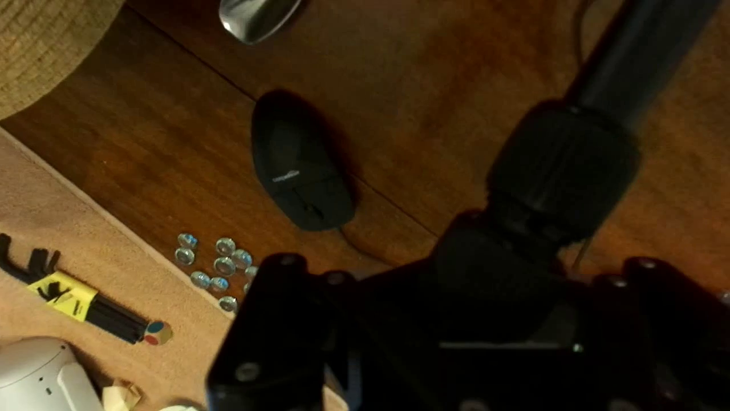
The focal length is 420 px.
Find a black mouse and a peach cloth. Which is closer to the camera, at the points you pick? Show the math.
Black mouse: at (302, 166), depth ≈ 27.7 cm
Peach cloth: at (114, 263), depth ≈ 42.2 cm
Compare the depths: 27.7 < 42.2
Answer: black mouse
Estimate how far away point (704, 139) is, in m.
0.241
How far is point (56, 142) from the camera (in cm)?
36.1
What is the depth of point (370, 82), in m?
0.268
